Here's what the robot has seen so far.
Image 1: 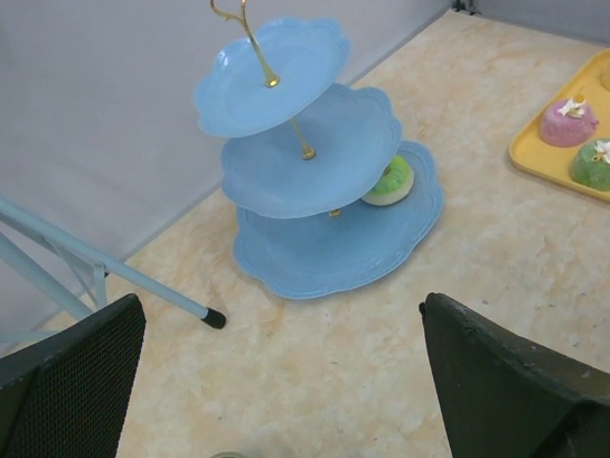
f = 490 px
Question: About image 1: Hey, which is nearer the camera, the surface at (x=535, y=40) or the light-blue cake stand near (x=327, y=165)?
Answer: light-blue cake stand near (x=327, y=165)

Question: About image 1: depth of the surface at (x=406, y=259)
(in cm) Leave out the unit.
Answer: 53.0

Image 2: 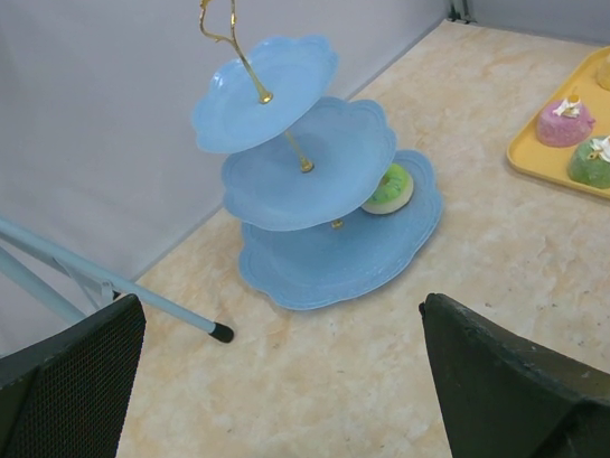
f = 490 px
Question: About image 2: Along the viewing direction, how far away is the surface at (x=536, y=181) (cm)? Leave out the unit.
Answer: 53.9

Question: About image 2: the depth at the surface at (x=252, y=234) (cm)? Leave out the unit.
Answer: 64.0

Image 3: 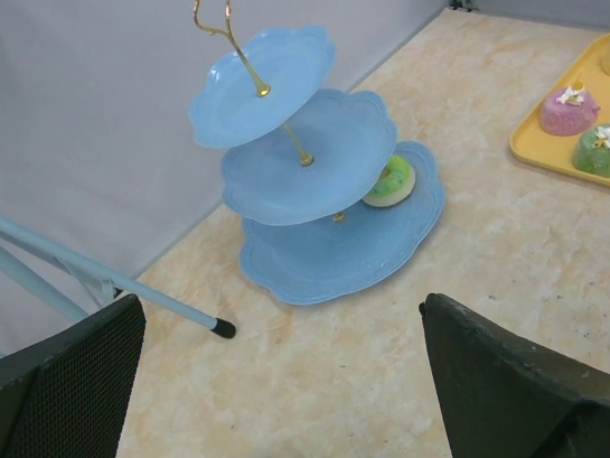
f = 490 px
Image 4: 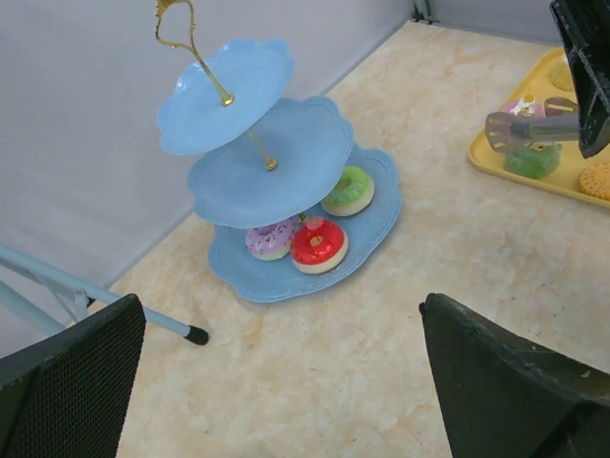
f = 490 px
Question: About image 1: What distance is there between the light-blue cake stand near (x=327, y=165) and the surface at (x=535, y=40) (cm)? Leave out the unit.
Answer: 39.5

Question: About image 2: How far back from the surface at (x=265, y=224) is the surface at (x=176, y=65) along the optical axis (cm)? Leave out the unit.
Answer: 15.4

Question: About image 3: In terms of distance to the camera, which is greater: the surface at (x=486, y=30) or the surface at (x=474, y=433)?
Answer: surface at (x=486, y=30)

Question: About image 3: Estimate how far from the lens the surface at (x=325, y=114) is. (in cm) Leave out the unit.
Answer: 55.7

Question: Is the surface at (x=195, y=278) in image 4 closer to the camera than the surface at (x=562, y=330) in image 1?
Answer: No

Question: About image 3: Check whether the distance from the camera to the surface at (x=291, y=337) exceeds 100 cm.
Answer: No

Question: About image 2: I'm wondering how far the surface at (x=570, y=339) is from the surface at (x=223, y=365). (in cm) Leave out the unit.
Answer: 34.8

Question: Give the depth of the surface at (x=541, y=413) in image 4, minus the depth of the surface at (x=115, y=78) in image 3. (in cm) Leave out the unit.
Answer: -52.2

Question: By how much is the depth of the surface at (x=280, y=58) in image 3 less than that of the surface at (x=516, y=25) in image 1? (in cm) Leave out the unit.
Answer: 29.5

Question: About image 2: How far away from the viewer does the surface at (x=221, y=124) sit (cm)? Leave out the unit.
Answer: 46.5

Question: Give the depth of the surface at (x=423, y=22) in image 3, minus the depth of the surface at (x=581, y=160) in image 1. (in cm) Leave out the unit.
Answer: 33.3

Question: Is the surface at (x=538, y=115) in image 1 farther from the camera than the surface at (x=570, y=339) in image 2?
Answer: Yes

